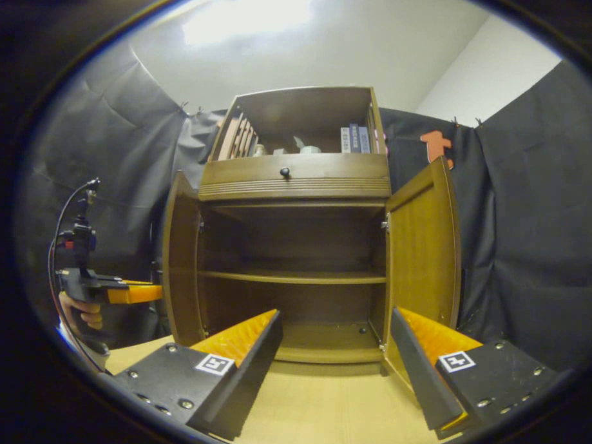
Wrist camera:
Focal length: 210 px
**What's the distance from my viewpoint to the shoe cabinet at (296, 247)? Reply in plain English.**
31.9 in from the camera.

**What's the distance from my viewpoint to pixel (413, 174)? Reply in plain English.**
32.7 in from the camera.

**What's the distance from my viewpoint to pixel (326, 150)? Reply in plain English.**
35.2 in from the camera.

